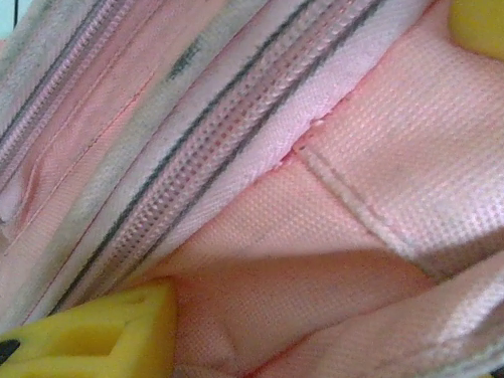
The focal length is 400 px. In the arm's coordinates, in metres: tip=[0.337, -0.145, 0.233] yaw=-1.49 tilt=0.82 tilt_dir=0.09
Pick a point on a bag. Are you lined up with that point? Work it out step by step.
Bag: pixel (397, 182)
Going straight down, the gripper lands at: (233, 300)
Offset right in the picture: about 0.025 m
Offset up in the picture: about 0.016 m
Picture right, in the arm's axes = (cos(yaw), sin(yaw)) = (cos(-1.49), sin(-1.49)) = (0.081, -0.997)
Picture up, in the arm's axes = (-sin(yaw), cos(yaw)) = (0.997, 0.081)
Move = offset right * picture right + offset up * picture up = 0.025 * (0.081, -0.997) + 0.016 * (0.997, 0.081) = (0.018, -0.024) m
New position = tip + move = (0.337, -0.145) + (0.018, -0.024) = (0.355, -0.169) m
Distance to move = sqrt(0.018^2 + (-0.024)^2) = 0.030 m
Lined up (within 0.02 m)? 0.030 >= 0.02, so no
